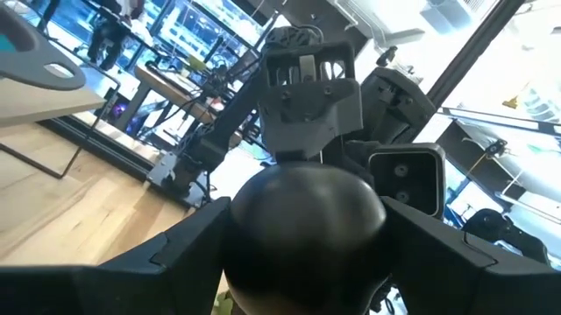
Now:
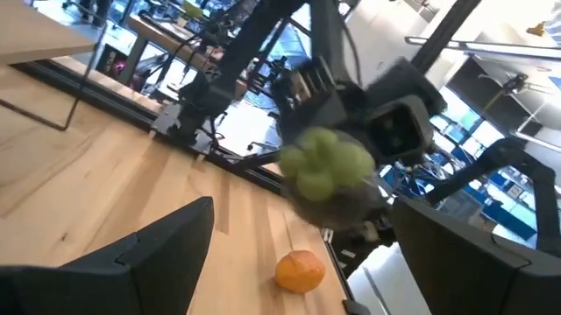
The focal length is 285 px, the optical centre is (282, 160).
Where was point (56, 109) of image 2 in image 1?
[56, 157]
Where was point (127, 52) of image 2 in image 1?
[130, 97]
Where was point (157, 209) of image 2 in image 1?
hidden
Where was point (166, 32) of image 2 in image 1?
[170, 82]
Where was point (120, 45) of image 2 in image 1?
[123, 90]
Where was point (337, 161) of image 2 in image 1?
moved
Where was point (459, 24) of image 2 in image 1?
[440, 102]
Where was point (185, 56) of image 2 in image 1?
[185, 105]
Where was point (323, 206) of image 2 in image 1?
moved
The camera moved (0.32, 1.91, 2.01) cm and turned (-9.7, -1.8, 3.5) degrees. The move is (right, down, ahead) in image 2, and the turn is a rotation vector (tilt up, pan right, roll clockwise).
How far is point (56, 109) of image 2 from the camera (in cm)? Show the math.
Same point in image 1: (56, 157)
Lens distortion: small
Without the rotation = (56, 157) rotated by (9.7, 1.8, -3.5) degrees = (66, 122)
Parallax in y = 122 − 109 = 13 px
Pixels from centre = 122 − 160 = -38 px
Depth = (focal length × move down − pixels from centre × move ahead) ÷ parallax = (285 × 1.91 − (-38) × 2.01) ÷ 13 = (544.35 − (-76.38)) ÷ 13 = 620.73 ÷ 13 = 47.7 cm
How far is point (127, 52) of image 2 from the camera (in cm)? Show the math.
Same point in image 1: (130, 97)
Lens distortion: small
Without the rotation = (130, 97) rotated by (9.7, 1.8, -3.5) degrees = (129, 55)
Parallax in y = 55 − 52 = 3 px, too small to triangulate
Depth ≈ 216.0 cm
